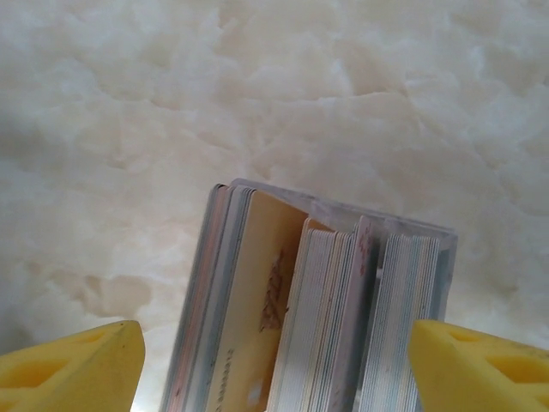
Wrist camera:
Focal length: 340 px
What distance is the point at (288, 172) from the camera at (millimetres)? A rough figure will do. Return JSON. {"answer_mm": 199}
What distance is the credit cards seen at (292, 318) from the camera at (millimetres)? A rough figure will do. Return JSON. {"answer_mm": 124}
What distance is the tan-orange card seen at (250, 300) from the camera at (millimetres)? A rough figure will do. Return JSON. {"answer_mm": 124}
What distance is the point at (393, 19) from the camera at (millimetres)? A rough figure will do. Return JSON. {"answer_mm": 211}
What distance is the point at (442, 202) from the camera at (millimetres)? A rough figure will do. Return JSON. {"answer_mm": 195}
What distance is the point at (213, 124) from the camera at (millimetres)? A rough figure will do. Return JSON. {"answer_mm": 203}
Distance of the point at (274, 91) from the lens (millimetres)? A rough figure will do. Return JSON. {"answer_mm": 205}
